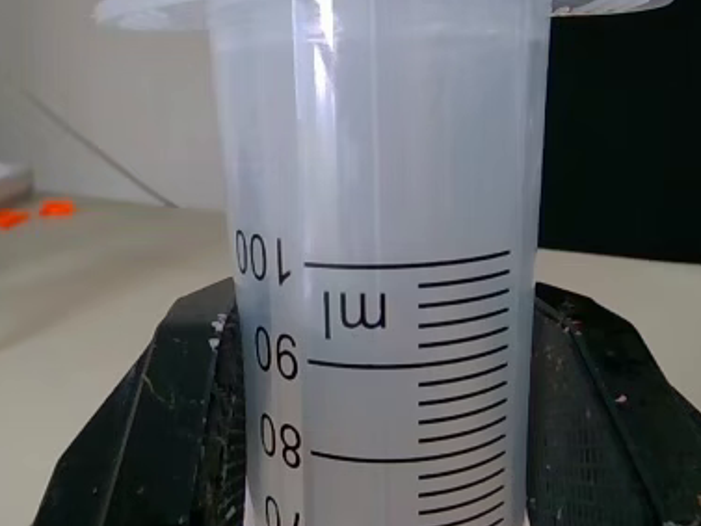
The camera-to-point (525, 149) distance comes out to 0.080 m.
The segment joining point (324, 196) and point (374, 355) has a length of 0.018 m.
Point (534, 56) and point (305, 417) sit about 0.047 m from each other.
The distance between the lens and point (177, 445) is 0.064 m.
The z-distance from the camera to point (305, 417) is 0.081 m.
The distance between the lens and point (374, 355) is 0.078 m.
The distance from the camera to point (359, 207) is 0.075 m.
